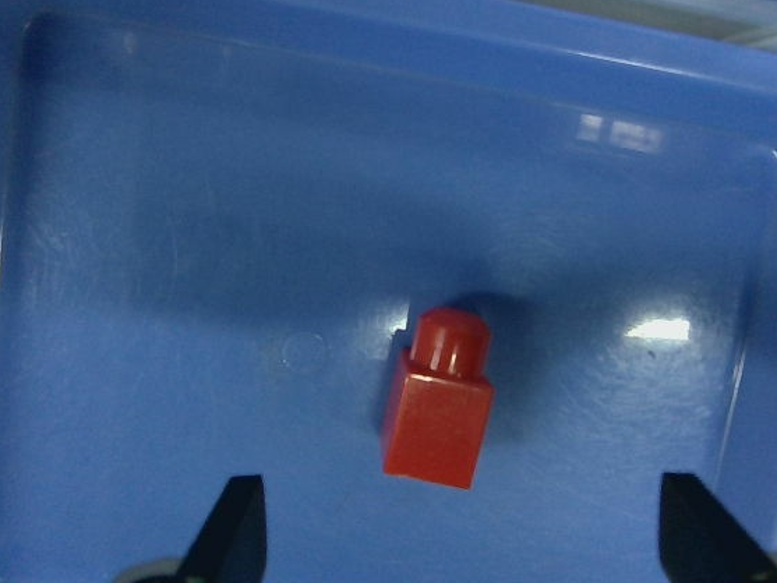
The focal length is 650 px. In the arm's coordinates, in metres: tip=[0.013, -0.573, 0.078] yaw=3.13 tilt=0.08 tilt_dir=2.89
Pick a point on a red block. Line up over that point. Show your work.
Red block: pixel (441, 395)
Where the gripper would land: (439, 403)
Gap right in the image ≈ 0.000 m
Gap up in the image ≈ 0.003 m
Image right, in the arm's axes = (cos(yaw), sin(yaw)) = (cos(3.13), sin(3.13)) = (-1.000, 0.012)
Image up, in the arm's axes = (-sin(yaw), cos(yaw)) = (-0.012, -1.000)
Move = gap right × image right + gap up × image up = 0.000 × (-1.000, 0.012) + 0.003 × (-0.012, -1.000) = (0.000, -0.003) m
New position = tip + move = (0.013, -0.573) + (0.000, -0.003) = (0.013, -0.576) m
Length of the move = √(0.000² + (-0.003)²) = 0.003 m
Lined up before the move (within 0.02 m)? 0.003 < 0.02, so yes
